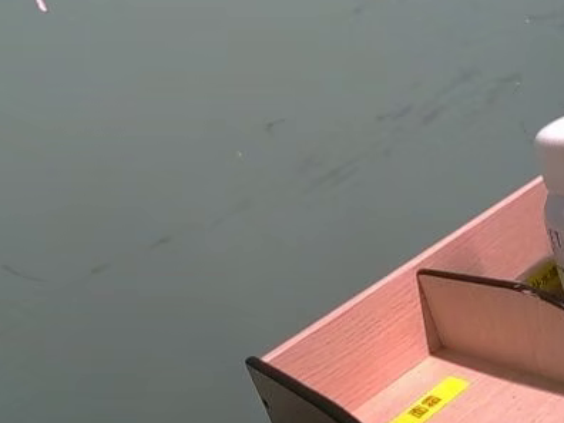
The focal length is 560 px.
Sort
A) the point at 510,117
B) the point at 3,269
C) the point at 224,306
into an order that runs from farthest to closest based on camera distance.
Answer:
the point at 510,117 > the point at 224,306 > the point at 3,269

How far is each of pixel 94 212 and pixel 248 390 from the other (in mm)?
186

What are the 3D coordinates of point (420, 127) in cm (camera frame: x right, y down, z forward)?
(11.4, -6.9, 47.8)

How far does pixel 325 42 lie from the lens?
1.413 ft

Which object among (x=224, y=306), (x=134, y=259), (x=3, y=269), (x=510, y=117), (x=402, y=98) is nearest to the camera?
(x=3, y=269)

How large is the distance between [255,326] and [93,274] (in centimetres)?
13.3

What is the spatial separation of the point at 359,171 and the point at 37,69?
0.251 m

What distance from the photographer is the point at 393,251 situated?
48.3 centimetres

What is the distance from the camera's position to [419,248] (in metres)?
0.493

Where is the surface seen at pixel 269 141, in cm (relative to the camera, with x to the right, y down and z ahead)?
(-1.0, -5.2, 42.1)

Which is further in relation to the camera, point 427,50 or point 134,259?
point 427,50

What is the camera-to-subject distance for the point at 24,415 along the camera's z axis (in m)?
0.369

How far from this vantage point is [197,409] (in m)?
0.423

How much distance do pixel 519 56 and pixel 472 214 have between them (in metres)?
0.145

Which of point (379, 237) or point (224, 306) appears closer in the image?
point (224, 306)

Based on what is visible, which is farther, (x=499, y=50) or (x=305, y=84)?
(x=499, y=50)

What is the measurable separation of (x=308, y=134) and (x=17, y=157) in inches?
8.26

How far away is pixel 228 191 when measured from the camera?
1.353 ft

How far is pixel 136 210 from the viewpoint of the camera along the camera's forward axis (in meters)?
0.385

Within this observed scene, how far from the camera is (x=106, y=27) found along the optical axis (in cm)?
36.2

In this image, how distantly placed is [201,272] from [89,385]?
4.46 inches

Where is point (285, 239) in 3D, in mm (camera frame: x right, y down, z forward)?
(2, 22, 438)

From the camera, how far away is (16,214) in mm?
352
